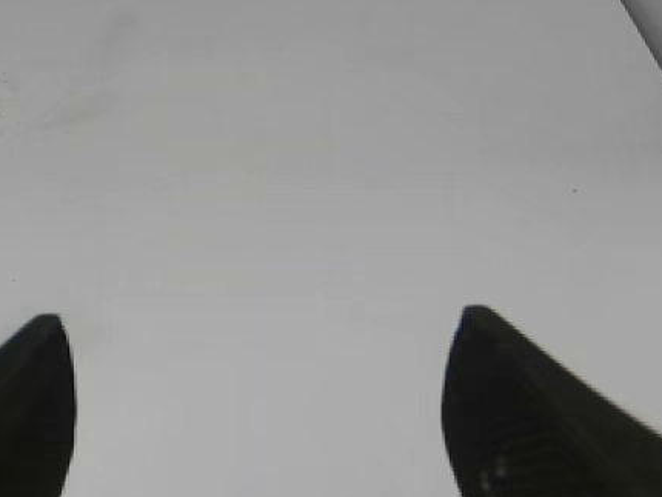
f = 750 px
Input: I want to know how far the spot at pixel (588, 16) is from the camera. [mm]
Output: 499 mm
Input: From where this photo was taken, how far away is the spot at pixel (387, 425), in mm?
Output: 343 mm
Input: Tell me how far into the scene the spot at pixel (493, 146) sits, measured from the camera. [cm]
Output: 43.5 cm
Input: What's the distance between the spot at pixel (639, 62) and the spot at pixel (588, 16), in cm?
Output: 4.8 cm
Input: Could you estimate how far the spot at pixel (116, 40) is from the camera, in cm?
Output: 47.2 cm
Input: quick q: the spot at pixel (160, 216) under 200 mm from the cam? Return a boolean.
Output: false
